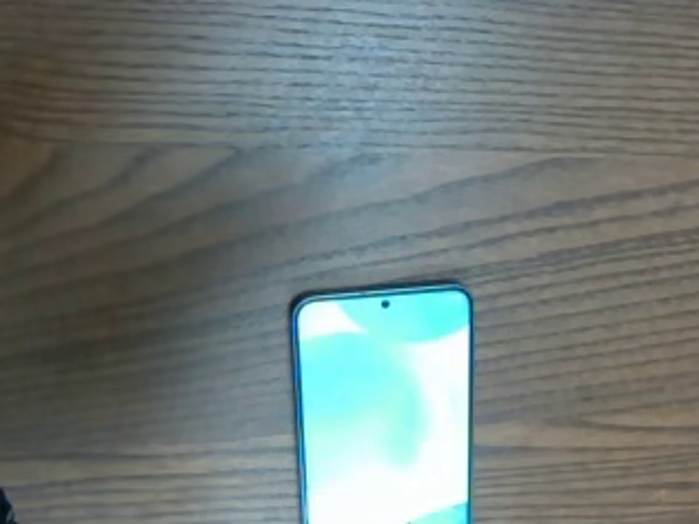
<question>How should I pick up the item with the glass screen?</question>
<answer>Grip it gently by its side edges and avoid pressing on the screen.</answer>
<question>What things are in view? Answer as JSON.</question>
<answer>["phone with a lit screen", "brown wood-grain surface", "small black object at the bottom left corner"]</answer>
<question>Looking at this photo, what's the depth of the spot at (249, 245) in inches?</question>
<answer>11.2</answer>
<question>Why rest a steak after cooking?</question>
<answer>So it keeps its juices.</answer>
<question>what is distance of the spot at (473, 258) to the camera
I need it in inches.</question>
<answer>11.9</answer>
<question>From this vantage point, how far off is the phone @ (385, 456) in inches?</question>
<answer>12.0</answer>
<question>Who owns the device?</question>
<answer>Can't tell from the photo.</answer>
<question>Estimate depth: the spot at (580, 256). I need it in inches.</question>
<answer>12.3</answer>
